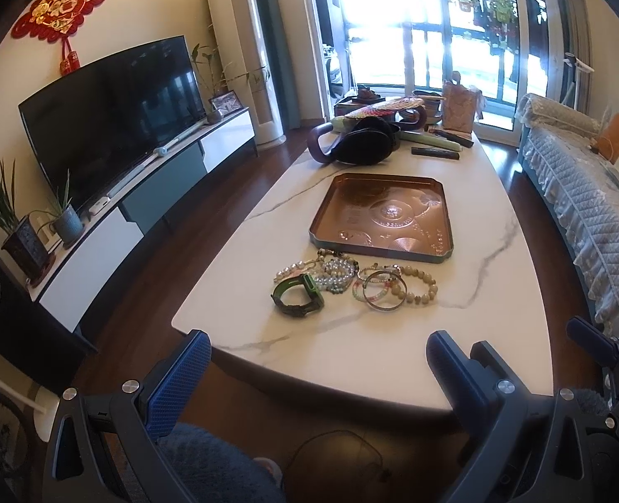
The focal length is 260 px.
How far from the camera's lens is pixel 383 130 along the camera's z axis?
0.592 m

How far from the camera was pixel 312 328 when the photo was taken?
33.8 centimetres

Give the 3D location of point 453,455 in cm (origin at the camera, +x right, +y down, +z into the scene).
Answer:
(37.9, 54.3, 43.3)

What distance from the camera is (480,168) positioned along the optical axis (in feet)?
1.917

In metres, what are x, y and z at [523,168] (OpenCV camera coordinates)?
(1.463, -0.585, 1.220)

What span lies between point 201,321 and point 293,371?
0.175 m

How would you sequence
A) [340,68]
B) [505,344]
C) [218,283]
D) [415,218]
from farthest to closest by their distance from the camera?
[340,68]
[415,218]
[218,283]
[505,344]

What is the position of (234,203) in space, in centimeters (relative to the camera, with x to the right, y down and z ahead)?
(-44.2, -28.5, 144.2)

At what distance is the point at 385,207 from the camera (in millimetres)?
502

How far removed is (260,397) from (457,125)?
1.194 meters

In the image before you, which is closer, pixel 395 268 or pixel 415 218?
pixel 395 268

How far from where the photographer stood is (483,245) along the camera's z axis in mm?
388

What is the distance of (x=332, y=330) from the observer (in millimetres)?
330

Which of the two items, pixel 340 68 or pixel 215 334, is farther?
pixel 340 68

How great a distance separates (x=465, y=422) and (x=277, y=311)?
32.3 cm

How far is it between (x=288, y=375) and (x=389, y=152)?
1.886ft

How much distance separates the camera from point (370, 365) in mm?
286

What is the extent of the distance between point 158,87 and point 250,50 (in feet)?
2.611

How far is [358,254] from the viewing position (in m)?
0.421

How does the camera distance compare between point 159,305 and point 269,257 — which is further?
point 159,305

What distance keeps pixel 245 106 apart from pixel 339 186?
1.549 meters

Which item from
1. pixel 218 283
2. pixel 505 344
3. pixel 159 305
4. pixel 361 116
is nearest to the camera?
pixel 505 344

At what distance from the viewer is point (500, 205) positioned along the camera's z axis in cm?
46.1
